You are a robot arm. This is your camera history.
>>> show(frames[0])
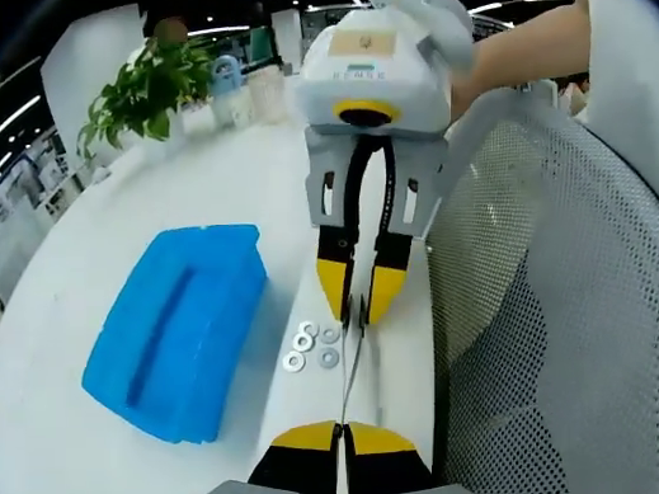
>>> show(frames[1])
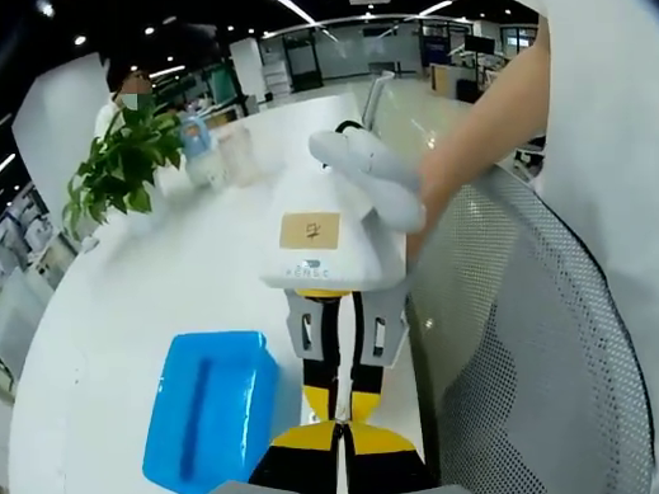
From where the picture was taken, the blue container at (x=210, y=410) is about 23.2 cm away.
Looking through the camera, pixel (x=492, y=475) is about 13.1 cm away.
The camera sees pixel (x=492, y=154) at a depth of 20.2 cm.
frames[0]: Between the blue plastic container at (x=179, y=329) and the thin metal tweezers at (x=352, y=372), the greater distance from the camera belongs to the blue plastic container.
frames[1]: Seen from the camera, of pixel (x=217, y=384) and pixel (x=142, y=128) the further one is pixel (x=142, y=128).
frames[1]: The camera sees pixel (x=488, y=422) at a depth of 16.7 cm.
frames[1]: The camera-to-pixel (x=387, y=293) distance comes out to 16.1 cm.
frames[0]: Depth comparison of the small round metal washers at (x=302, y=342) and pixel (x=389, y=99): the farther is the small round metal washers at (x=302, y=342).
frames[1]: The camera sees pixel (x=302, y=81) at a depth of 517.9 cm.
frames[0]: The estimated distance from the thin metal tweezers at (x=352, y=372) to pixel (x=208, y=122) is 90.6 cm.
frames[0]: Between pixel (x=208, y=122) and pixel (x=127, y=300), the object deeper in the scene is pixel (x=208, y=122).
